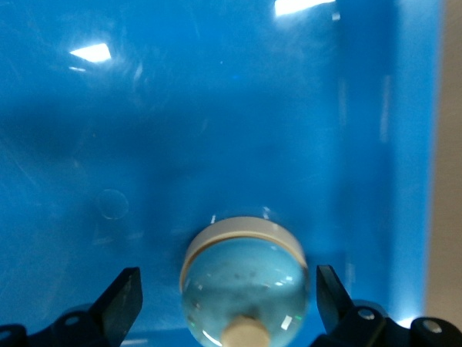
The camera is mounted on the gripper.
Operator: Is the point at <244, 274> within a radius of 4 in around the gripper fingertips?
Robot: yes
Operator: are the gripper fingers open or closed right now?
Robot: The gripper fingers are open.
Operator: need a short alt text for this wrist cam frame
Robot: A clear rounded object with a beige rim sits in a blue bin between two black gripper fingers.
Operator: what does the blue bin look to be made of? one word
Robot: Plastic
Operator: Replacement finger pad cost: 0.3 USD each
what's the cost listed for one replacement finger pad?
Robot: 0.3 USD
